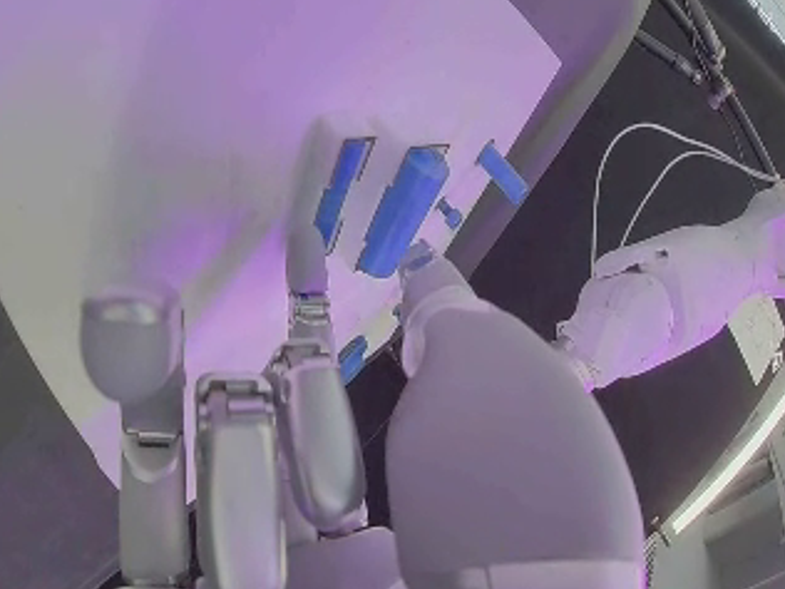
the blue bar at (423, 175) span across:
21 millimetres
